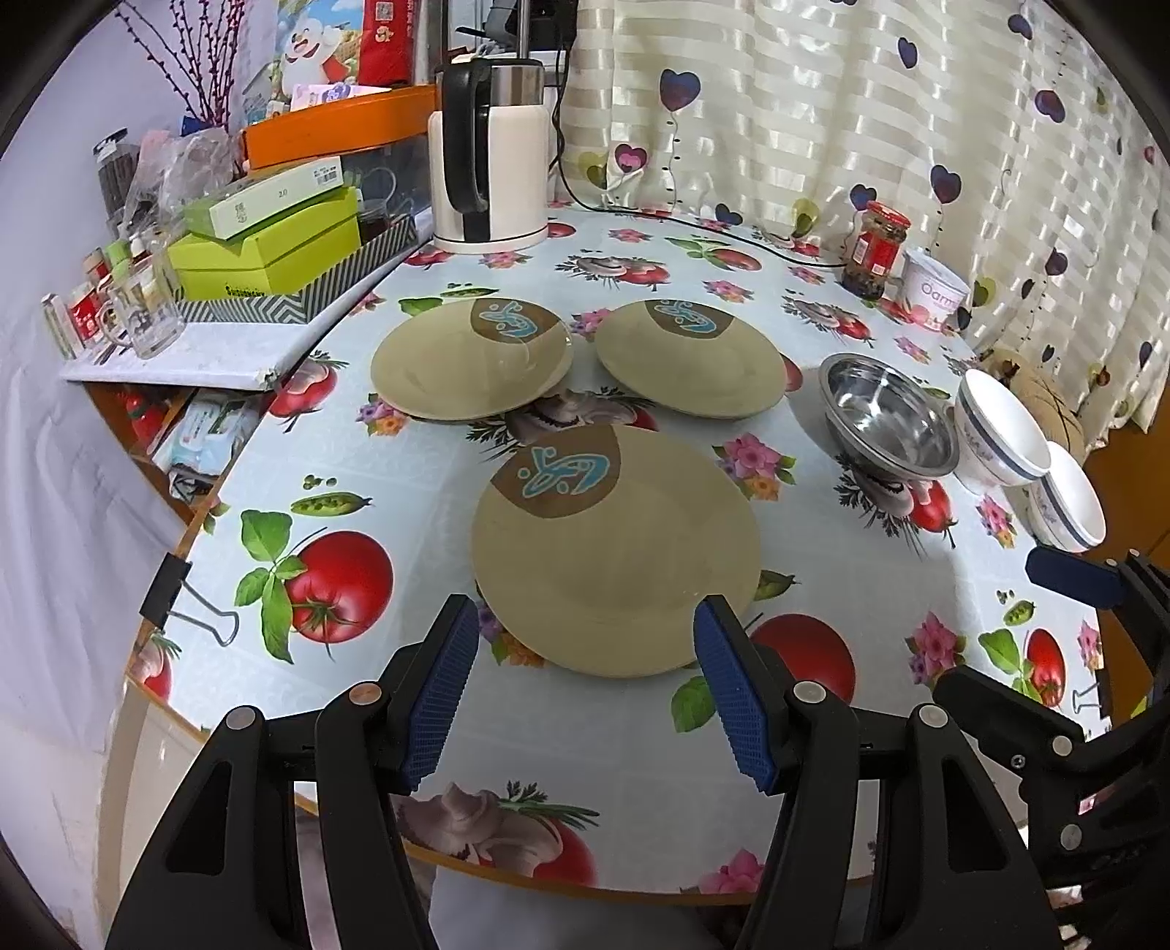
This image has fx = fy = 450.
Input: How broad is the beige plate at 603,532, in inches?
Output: approximately 5.8 inches
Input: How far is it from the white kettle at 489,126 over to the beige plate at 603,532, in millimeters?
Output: approximately 417 millimeters
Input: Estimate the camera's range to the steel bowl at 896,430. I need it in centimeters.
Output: approximately 30.1 centimeters
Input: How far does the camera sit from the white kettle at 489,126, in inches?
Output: approximately 13.3 inches
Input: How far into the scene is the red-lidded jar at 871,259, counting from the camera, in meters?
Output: approximately 0.438 meters
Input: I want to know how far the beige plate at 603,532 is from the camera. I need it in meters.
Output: approximately 0.234 meters
